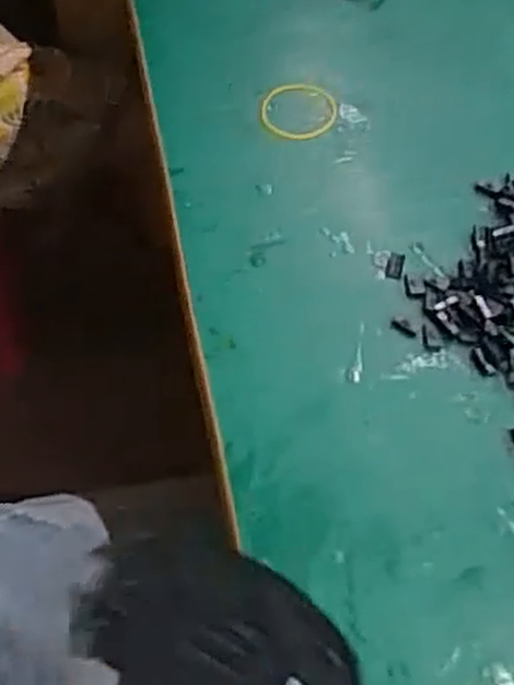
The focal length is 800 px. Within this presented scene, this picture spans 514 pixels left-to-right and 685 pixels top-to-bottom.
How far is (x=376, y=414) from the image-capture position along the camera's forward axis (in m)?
0.407

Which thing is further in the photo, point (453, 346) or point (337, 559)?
point (453, 346)

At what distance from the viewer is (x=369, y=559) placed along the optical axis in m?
0.370

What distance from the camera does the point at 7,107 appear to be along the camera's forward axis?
0.728m

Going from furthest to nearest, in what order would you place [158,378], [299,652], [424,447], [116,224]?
1. [158,378]
2. [116,224]
3. [424,447]
4. [299,652]

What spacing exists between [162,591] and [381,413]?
0.136 m

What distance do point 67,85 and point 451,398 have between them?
51.5 centimetres

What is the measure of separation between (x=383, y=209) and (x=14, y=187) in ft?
1.560

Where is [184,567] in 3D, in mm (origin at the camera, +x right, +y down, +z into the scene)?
(-32, 93, 350)

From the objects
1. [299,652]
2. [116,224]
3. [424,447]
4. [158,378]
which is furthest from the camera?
[158,378]

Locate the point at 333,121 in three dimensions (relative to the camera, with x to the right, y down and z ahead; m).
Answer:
(0.046, -0.136, 0.488)

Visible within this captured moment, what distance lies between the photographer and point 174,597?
343mm

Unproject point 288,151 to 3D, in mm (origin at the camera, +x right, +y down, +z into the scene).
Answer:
(19, -116, 481)

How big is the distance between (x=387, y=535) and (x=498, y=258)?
162 millimetres

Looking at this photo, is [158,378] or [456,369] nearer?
[456,369]

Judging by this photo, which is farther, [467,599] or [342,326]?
[342,326]

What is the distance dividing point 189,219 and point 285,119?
0.320 ft

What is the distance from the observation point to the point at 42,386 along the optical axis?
1.173 m

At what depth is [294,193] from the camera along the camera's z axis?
0.466 m

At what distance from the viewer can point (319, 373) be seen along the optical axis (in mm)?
413

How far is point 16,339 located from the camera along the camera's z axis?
114.7cm

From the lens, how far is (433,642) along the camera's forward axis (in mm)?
358

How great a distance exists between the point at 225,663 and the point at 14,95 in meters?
0.579
